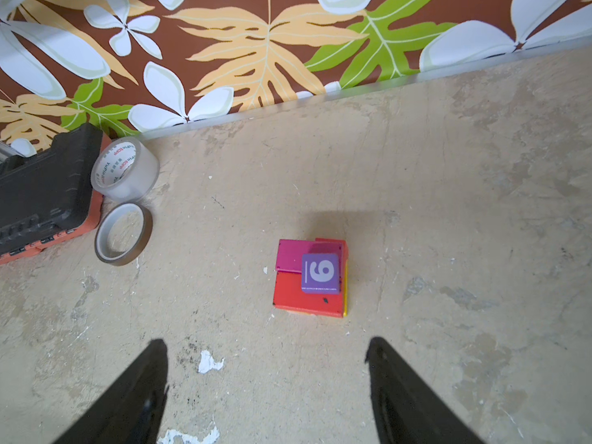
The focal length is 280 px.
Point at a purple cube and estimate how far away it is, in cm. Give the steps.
Position in the image: (321, 280)
Edges: (301, 273), (340, 273)
Apparent size = 340 - 301 = 39 px
True size ≈ 3.1 cm
Distance = focal length × true size / apparent size = 280 × 3.1 / 39 = 22.3 cm
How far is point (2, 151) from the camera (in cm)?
62.7
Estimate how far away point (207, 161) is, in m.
0.433
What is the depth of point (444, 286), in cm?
25.9
